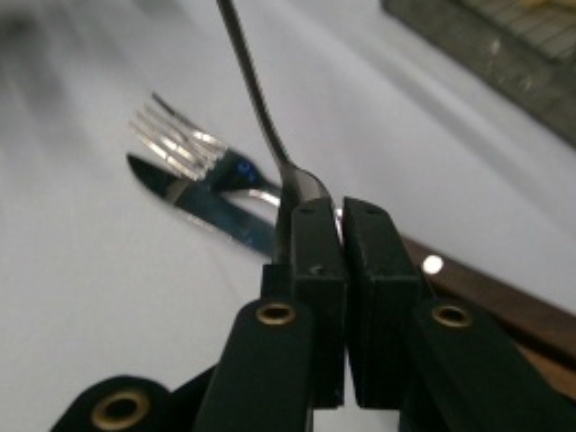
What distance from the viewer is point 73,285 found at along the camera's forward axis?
19.0cm

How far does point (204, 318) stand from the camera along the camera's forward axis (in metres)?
0.174

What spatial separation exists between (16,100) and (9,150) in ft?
0.128

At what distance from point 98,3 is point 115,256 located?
0.636ft

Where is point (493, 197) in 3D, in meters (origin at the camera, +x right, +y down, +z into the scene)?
(0.078, -0.007, 0.183)

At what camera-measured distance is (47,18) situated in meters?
0.300

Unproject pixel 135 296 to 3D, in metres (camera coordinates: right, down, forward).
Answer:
(-0.058, 0.031, 0.183)

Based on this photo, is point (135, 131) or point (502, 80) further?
point (135, 131)

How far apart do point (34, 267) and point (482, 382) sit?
18.9 centimetres

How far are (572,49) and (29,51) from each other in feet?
0.928

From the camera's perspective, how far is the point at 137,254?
0.193m

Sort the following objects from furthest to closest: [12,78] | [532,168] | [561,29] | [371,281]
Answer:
[12,78], [532,168], [561,29], [371,281]

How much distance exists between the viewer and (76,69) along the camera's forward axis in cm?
26.6

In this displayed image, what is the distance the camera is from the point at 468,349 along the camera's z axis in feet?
0.203

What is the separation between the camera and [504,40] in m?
0.191

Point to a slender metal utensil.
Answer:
(246, 69)

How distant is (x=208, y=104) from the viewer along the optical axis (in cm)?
23.5

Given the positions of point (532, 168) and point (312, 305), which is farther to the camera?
point (532, 168)
